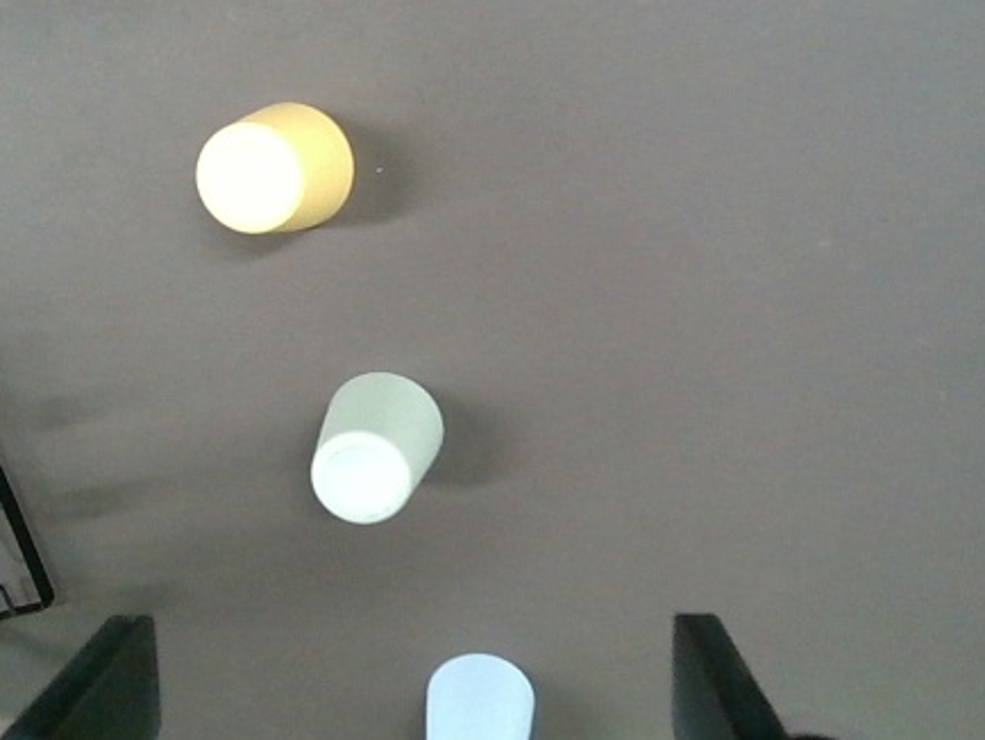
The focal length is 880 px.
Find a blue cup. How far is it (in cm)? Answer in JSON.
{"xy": [477, 738], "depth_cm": 54.0}
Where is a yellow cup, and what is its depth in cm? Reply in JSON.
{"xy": [268, 169], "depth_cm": 45.2}
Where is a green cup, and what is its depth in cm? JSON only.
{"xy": [375, 448], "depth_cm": 48.5}
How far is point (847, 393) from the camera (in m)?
0.549
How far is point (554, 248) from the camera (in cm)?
53.7
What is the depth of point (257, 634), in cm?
62.2
